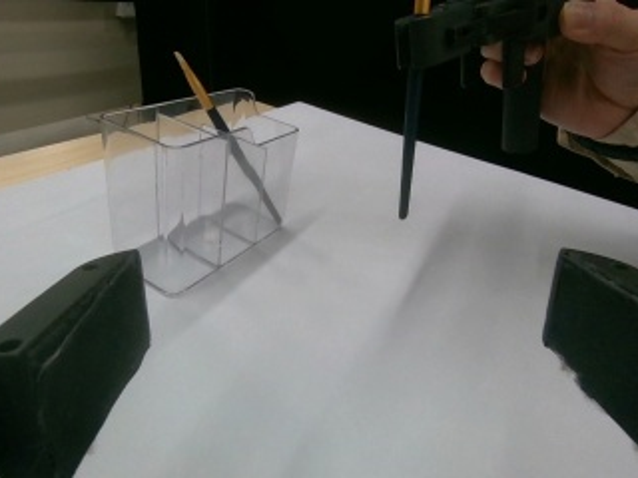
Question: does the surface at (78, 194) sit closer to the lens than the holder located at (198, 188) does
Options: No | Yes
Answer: No

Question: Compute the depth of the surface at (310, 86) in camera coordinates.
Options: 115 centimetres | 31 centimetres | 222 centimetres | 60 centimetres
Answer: 115 centimetres

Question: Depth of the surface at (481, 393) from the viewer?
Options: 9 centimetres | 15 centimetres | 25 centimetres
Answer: 25 centimetres

